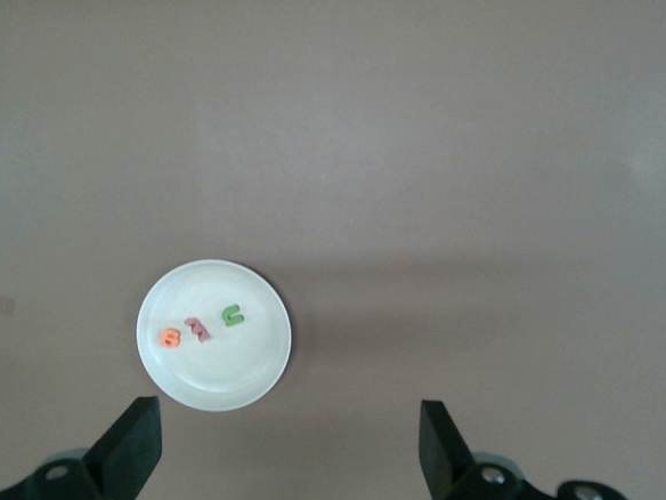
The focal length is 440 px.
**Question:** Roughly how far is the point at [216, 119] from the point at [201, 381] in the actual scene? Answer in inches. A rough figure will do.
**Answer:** approximately 13 inches

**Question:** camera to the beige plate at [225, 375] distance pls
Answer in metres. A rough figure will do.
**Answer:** approximately 0.58 metres

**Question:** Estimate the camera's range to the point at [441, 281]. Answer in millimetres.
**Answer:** approximately 570 millimetres

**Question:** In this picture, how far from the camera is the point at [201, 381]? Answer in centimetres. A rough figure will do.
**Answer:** approximately 58 centimetres

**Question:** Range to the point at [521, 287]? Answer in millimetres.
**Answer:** approximately 570 millimetres

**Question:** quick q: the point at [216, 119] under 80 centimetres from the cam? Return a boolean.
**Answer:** true

